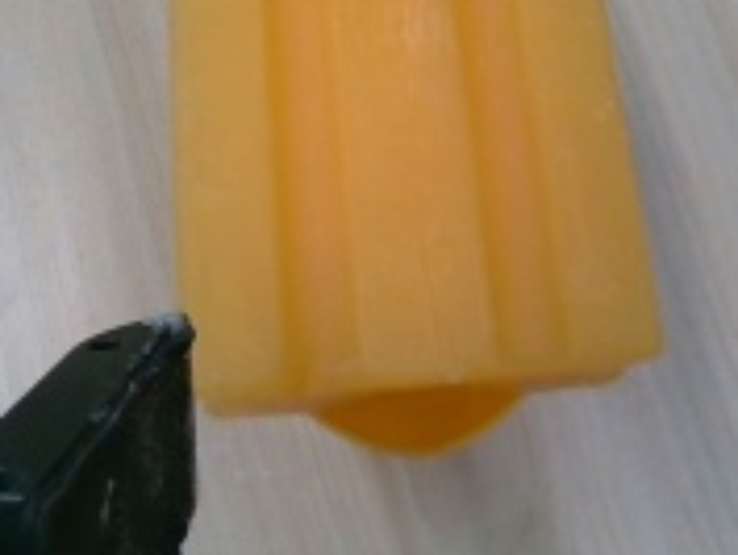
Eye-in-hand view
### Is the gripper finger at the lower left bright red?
No, it's black.

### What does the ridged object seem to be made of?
It looks like plastic.

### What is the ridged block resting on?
A pale, wood-grained surface.

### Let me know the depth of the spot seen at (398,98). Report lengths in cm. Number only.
14.3

